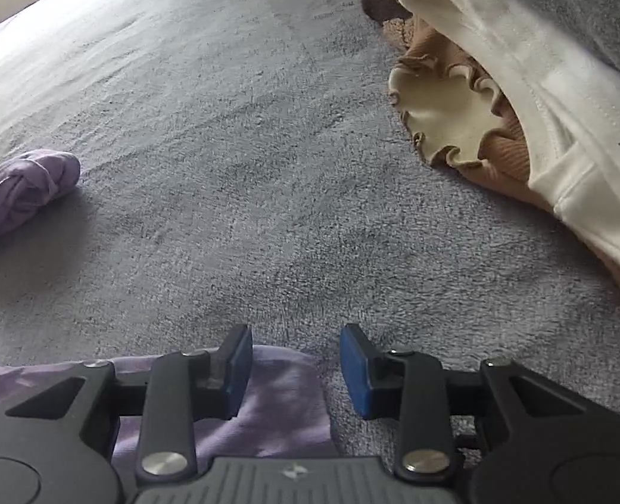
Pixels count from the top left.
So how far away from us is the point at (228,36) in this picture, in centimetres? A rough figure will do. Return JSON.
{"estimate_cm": 40}
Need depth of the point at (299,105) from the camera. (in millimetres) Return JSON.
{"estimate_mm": 278}
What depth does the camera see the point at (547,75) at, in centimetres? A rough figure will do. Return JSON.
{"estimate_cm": 14}
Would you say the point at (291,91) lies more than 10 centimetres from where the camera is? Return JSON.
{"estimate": true}
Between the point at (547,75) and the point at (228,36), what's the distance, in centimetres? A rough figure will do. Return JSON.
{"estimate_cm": 34}
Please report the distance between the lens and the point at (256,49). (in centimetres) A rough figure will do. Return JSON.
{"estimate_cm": 36}
